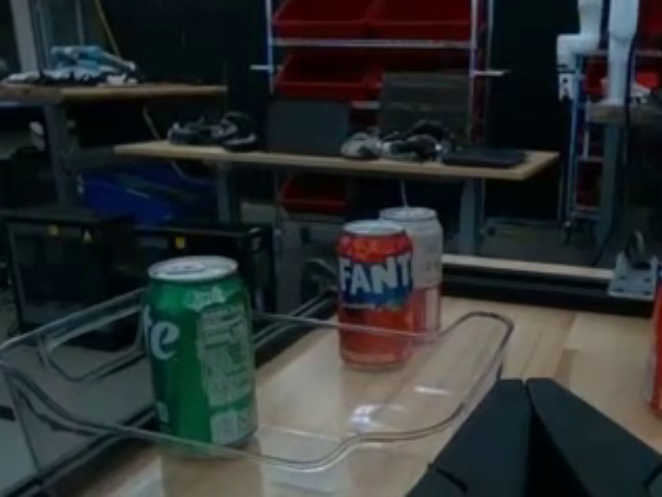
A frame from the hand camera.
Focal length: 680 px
<question>How far is the point at x=405, y=97 from me, looking through this camera?</question>
<answer>3.47 m or so.</answer>
<question>Now find how far the point at x=581, y=321 is from the point at x=405, y=97.</question>
<answer>They're about 2.91 m apart.</answer>
<question>Find the depth of the point at x=581, y=321.</question>
<answer>0.69 m or so.</answer>
<question>Distance from camera to the point at x=382, y=449: does it exceed 0.9 m? Write 1 for yes and 0 for no.</question>
<answer>0</answer>
<question>Farther one, the point at x=74, y=193 or the point at x=581, y=107?</question>
<answer>That's the point at x=74, y=193.</answer>
<question>Which is closer to the camera if you compare the point at x=604, y=24 and the point at x=51, y=116?</question>
<answer>It's the point at x=604, y=24.</answer>
